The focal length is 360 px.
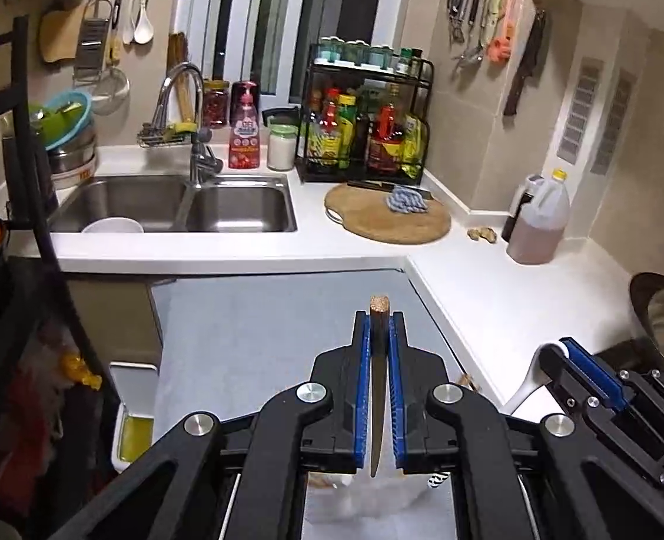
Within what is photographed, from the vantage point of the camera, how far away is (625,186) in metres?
0.710

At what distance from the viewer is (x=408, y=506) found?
39.1cm

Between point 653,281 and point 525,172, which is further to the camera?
point 525,172

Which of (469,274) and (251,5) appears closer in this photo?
(469,274)

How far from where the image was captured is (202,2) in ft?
3.010

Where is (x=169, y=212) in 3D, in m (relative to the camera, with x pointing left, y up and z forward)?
(0.520, 0.166, 1.055)

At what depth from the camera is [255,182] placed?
1.060 m

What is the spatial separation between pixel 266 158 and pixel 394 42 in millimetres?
604

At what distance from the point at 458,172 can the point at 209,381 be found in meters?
0.817

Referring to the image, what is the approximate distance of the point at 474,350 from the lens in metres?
0.567

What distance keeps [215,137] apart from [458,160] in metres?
0.778

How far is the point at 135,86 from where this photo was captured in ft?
3.058

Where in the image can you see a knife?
(377, 414)

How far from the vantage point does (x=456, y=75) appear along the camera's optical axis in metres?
0.891

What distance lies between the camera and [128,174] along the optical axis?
3.298ft

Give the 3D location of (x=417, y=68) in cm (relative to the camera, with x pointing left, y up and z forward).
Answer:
(-25.9, 63.7, 99.4)

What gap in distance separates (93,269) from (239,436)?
2.524 feet

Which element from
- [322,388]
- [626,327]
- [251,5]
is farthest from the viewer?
[251,5]
